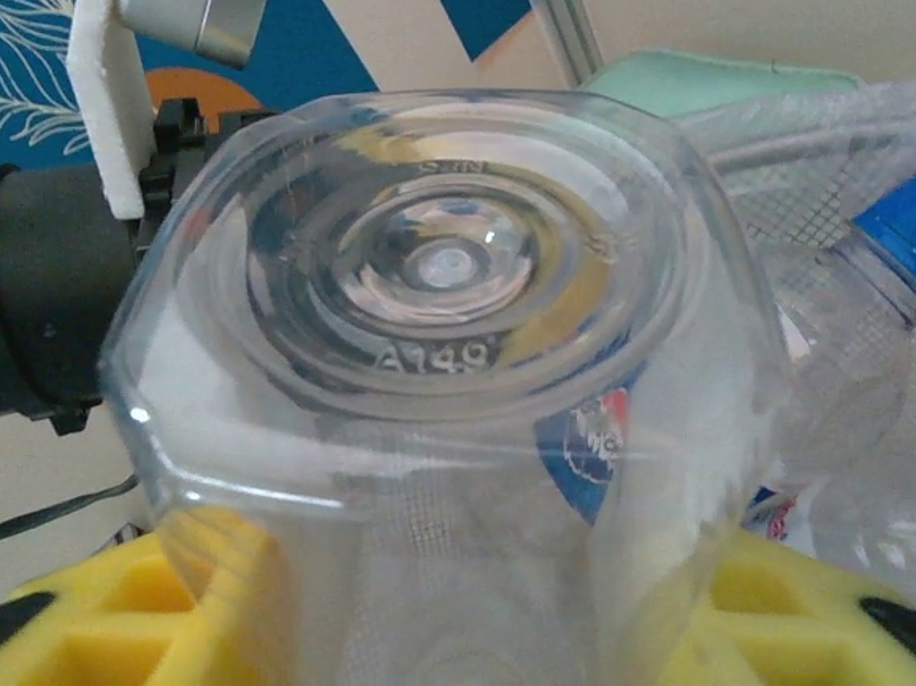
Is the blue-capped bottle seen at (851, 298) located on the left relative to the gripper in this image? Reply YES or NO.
NO
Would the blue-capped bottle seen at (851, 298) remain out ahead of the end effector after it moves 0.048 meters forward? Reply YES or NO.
YES
